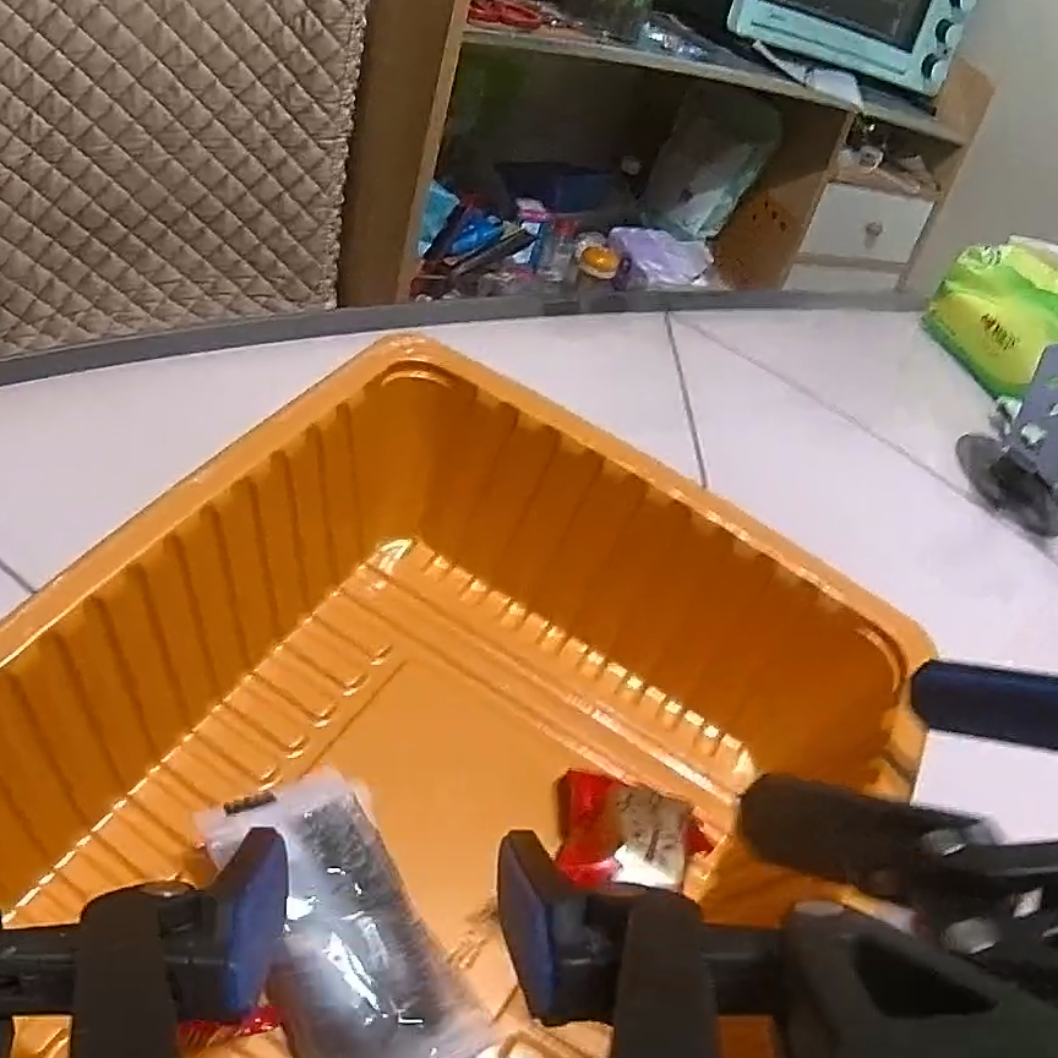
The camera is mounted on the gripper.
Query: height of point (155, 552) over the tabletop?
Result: 0.065 metres
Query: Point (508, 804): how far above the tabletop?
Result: 0.000 metres
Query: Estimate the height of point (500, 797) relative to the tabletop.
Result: 0.000 metres
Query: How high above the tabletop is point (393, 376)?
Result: 0.065 metres
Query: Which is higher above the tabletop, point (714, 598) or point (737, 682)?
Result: point (714, 598)
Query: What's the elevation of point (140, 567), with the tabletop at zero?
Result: 0.066 metres
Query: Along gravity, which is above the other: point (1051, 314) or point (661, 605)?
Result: point (1051, 314)
